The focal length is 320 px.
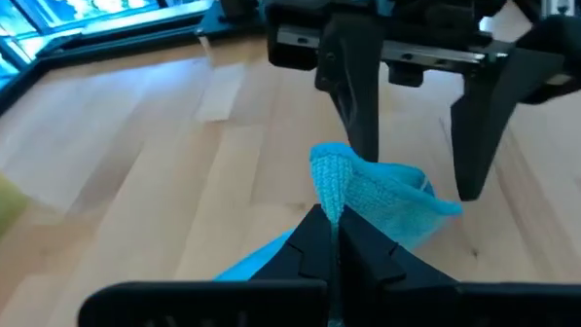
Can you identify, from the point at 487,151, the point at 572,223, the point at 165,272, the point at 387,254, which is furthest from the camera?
the point at 165,272

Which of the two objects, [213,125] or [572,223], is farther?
[213,125]

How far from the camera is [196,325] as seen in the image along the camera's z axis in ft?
0.115

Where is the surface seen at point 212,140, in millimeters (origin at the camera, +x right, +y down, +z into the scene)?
(-81, -24, 330)

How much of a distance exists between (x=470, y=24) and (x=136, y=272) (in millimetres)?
278

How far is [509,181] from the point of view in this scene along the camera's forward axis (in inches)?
8.73

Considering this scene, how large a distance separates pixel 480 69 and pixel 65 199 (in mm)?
376

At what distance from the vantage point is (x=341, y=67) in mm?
182

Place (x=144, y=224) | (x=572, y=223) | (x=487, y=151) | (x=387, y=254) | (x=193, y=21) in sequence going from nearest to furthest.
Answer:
(x=387, y=254) < (x=487, y=151) < (x=572, y=223) < (x=144, y=224) < (x=193, y=21)

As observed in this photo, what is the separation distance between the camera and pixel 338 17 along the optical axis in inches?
6.32

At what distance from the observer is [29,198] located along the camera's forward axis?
33.4cm

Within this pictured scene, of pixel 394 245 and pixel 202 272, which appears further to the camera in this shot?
pixel 202 272

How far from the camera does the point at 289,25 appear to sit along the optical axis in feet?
0.603

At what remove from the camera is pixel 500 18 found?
1.201 feet

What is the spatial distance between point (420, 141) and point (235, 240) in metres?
0.175

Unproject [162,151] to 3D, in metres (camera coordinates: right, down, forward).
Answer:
(-0.136, -0.013, 0.338)

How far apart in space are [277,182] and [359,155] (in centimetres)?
12.0

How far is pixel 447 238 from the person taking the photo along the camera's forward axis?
0.670 ft

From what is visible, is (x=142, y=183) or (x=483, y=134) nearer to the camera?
(x=483, y=134)

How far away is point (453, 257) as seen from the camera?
195 mm

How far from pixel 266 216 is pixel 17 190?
0.888 ft

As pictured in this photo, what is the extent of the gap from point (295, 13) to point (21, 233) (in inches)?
12.65

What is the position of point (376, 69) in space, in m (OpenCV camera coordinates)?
(0.044, -0.048, 0.162)
